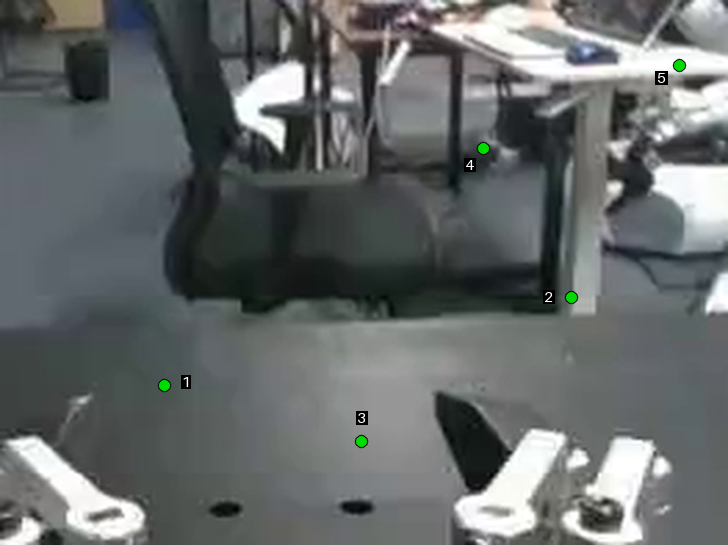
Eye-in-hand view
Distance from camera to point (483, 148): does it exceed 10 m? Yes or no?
No.
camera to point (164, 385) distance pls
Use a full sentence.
The camera's distance to point (164, 385) comes out to 0.60 m.
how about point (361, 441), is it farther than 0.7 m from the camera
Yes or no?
No.
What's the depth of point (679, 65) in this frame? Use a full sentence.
The camera's distance to point (679, 65) comes out to 1.71 m.
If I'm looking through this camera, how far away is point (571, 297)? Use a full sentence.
Relative to the camera, point (571, 297) sits at a depth of 1.96 m.
